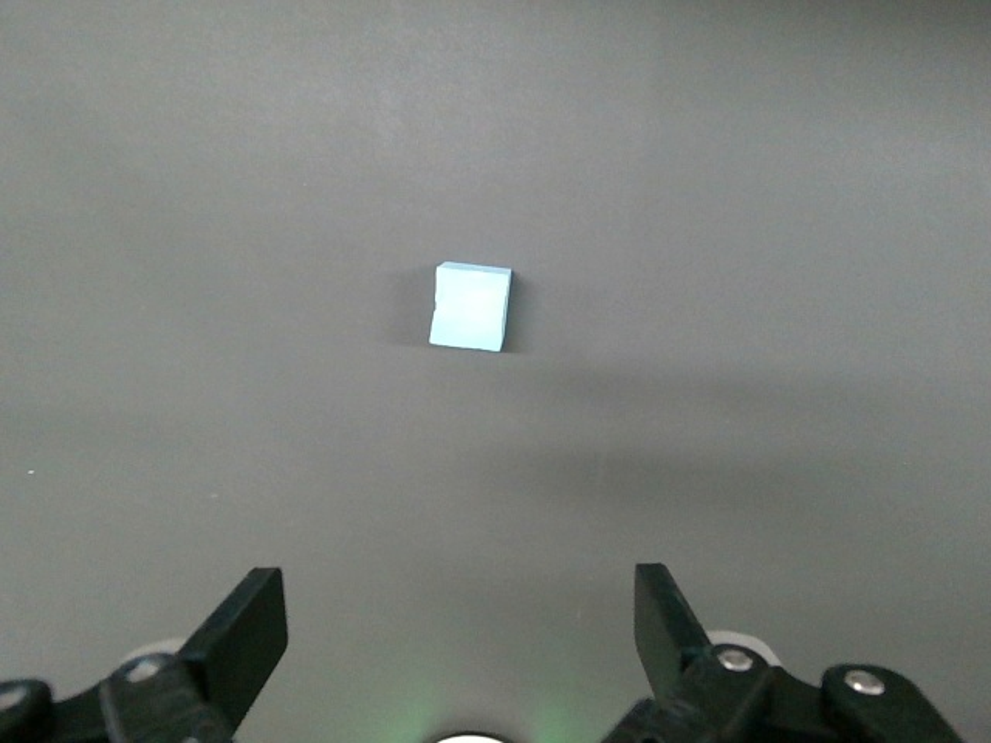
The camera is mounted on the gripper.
<question>If the gripper moves 100 millimeters in the direction it points, is it still short of the light blue block, or not? Yes or no?</question>
<answer>yes</answer>
<question>From the wrist camera's point of view, how high or low is the light blue block relative to the gripper's aim? Answer in a sentence.</question>
<answer>The vertical component of the light blue block's offset from the gripper axis, in the wrist image, is 101 millimeters up.</answer>
